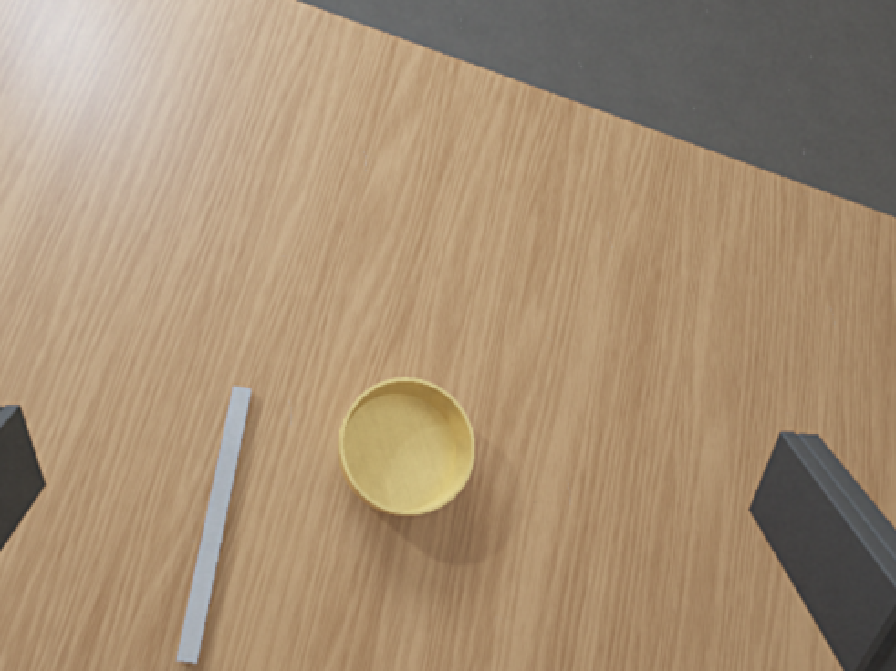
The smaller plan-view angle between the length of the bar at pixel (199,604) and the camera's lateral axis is 83 deg.
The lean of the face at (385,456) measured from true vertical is 90 deg.
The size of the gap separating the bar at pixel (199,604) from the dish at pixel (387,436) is 50 mm.
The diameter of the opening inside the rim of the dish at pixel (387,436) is 68 mm.
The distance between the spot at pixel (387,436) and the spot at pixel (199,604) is 128 mm.
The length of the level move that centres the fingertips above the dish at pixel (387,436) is 72 mm.
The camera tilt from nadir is 24 deg.
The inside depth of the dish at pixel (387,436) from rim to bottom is 23 mm.
